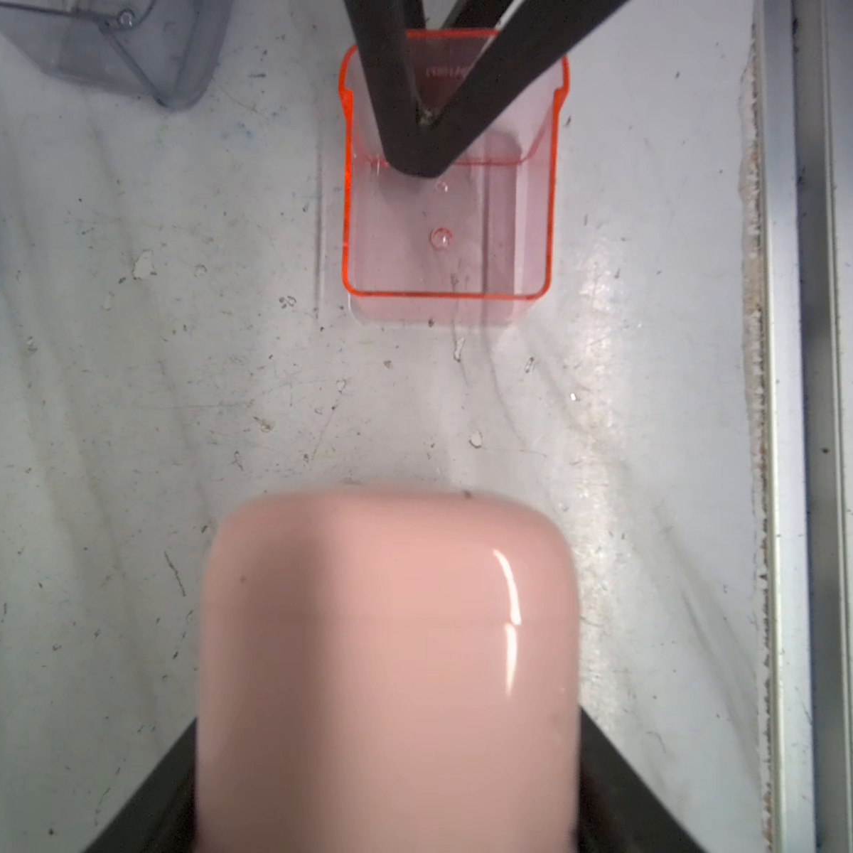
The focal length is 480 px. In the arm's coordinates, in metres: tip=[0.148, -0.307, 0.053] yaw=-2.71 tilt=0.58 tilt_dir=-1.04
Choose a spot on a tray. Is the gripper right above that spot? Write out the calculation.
Tray: at (448, 252)
Spot straight below the gripper: (372, 700)
Offset right in the picture ≈ 0.021 m
Offset up in the picture ≈ 0.103 m
Picture right, in the arm's axes = (cos(yaw), sin(yaw)) = (cos(-2.71), sin(-2.71)) = (-0.908, -0.418)
Picture up, in the arm's axes = (-sin(yaw), cos(yaw)) = (0.418, -0.908)
Move = offset right × picture right + offset up × picture up = 0.021 × (-0.908, -0.418) + 0.103 × (0.418, -0.908) = (0.024, -0.102) m
Goal = tip + move = (0.148, -0.307) + (0.024, -0.102) = (0.172, -0.409) m
Distance to move = √(0.024² + (-0.102)²) = 0.105 m
Lined up (within 0.02 m)? 0.105 ≥ 0.02, so no
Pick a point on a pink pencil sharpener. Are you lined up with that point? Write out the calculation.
Pink pencil sharpener: at (389, 649)
Spot straight below the gripper: (372, 700)
Offset right in the picture ≈ 0.005 m
Offset up in the picture ≈ 0.022 m
Picture right, in the arm's axes = (cos(yaw), sin(yaw)) = (cos(-2.71), sin(-2.71)) = (-0.908, -0.418)
Picture up, in the arm's axes = (-sin(yaw), cos(yaw)) = (0.418, -0.908)
Move = offset right × picture right + offset up × picture up = 0.005 × (-0.908, -0.418) + 0.022 × (0.418, -0.908) = (0.005, -0.022) m
Goal = tip + move = (0.148, -0.307) + (0.005, -0.022) = (0.153, -0.329) m
Distance to move = √(0.005² + (-0.022)²) = 0.023 m
Lined up (within 0.02 m)? 0.023 ≥ 0.02, so no
